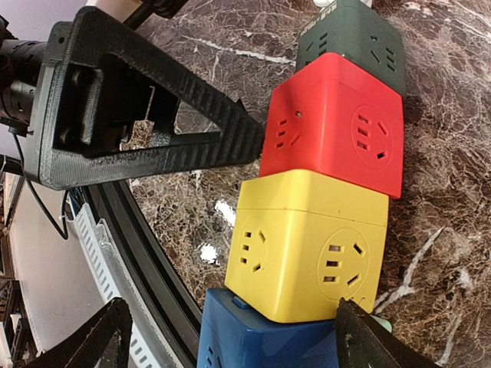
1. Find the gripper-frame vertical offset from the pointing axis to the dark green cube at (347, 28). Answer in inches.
You'd move 4.4 in up.
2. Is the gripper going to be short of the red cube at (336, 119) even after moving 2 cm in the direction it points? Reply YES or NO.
YES
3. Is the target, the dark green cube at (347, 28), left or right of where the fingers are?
right
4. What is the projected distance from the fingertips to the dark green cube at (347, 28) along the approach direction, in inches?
Looks like 3.1 in.
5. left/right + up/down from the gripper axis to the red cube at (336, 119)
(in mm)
You'd move 41 mm to the right and 68 mm up.
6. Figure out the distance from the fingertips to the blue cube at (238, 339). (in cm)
0.9 cm away.
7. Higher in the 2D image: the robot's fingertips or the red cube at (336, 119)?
The red cube at (336, 119) is higher in the 2D image.
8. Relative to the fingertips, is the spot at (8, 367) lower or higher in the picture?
In the picture, the spot at (8, 367) appears lower than the fingertips.
